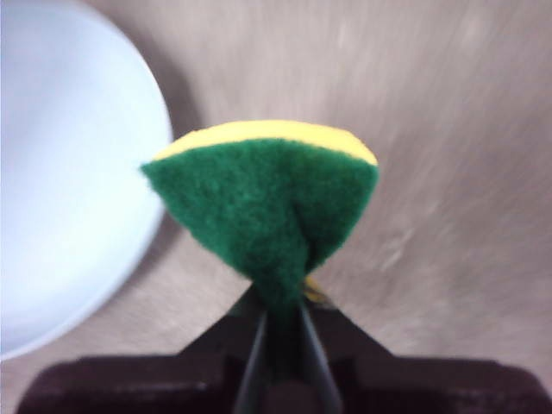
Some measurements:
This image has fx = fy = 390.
> Give an estimate of the distance between the point at (109, 139) and the point at (473, 53). Measure in cm. Format: JSON
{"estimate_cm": 21.3}
> the depth at the point at (473, 53)? Measure in cm. Format: JSON
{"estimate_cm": 22.6}
> I'd like to know which is nearer the camera: the point at (109, 139) or the point at (266, 165). Format: JSON
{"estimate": "point at (266, 165)"}
> How much distance separates the camera from the point at (106, 307)? Measure in cm. Format: JSON
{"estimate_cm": 20.6}
> What's the length of the vector from the point at (467, 229) to the point at (266, 165)? Measure in cm. Format: JSON
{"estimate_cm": 15.6}
> Can you tell how far the point at (28, 315) is from the camera? Measure in cm. Format: JSON
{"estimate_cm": 19.9}
> If I'm looking through this camera, how far away is the point at (114, 116)? Measure in cm. Format: JSON
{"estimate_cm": 21.9}
> Report the depth value at the point at (467, 229). Measure in cm. Format: JSON
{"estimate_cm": 20.7}
